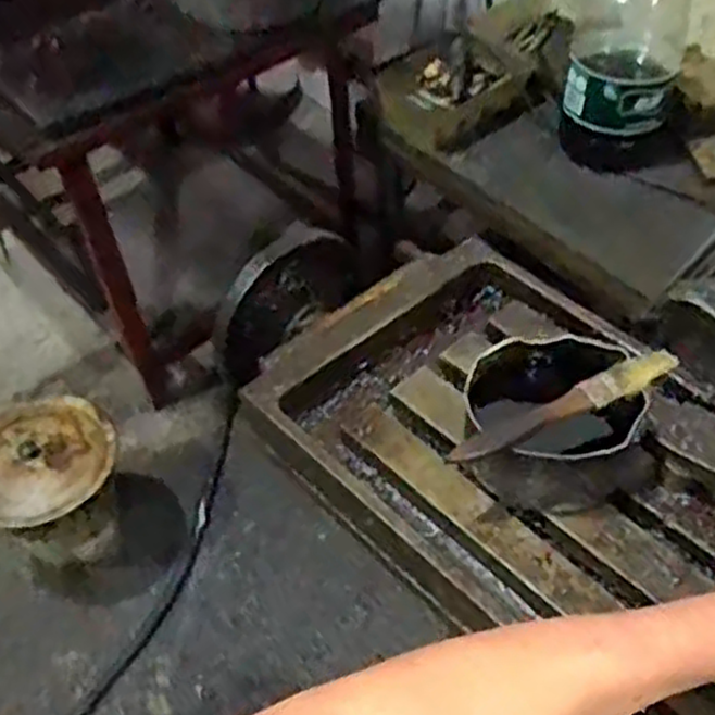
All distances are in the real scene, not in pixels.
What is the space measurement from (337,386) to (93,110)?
34.81 inches

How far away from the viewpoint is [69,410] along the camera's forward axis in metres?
1.45

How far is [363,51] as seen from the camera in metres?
2.21

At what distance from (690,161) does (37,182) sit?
1.43m

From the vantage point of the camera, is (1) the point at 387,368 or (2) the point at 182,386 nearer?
(1) the point at 387,368

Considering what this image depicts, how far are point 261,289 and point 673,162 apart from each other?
3.318ft

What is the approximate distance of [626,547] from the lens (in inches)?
19.55

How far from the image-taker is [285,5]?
4.776ft

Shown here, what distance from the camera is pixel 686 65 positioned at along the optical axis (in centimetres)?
150.1

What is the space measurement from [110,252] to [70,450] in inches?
21.03

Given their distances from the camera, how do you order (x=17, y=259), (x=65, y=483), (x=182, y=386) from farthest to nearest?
(x=17, y=259) > (x=182, y=386) > (x=65, y=483)

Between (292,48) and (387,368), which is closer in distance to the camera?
(387,368)

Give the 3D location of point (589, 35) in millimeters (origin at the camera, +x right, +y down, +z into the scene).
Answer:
(372, -503, 1419)

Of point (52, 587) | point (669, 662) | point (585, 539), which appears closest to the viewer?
point (669, 662)

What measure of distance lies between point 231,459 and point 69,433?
33.7 cm

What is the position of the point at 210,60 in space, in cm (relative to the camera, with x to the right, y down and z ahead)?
(-23.5, -46.8, 145.2)

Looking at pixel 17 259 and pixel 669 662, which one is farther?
pixel 17 259

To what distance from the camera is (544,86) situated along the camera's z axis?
1565mm

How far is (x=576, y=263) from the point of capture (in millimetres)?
1375

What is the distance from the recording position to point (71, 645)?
1507 mm

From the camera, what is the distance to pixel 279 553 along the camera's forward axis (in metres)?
1.69

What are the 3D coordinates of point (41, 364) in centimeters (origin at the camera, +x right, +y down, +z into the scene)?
(-71.2, 2.5, 194.9)

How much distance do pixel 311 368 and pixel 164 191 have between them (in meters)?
1.90
